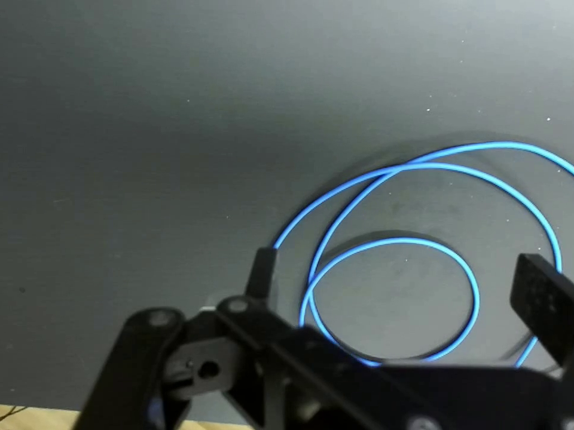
- Tell me the distance between the camera and point 112,151. (Unit: mm) No need to be exact. Tell me briefly.
- About 470 millimetres from the camera.
- Tell me the distance between the camera and point 194,183. (Unit: mm) No need to be exact. Tell me briefly.
- About 480 millimetres from the camera.
- Tell me the distance between the camera and point 321,62. (Unit: mm) No need to be exact. Tell me briefly.
- About 415 millimetres from the camera.
- Tell me the distance between the camera and point 152,63. (Unit: mm) No need to be exact. Tell me briefly.
- About 427 millimetres from the camera.
- Tell me the distance between the camera and point 276,383. (Unit: mm) No need to be exact. Tell me briefly.
- About 95 millimetres from the camera.
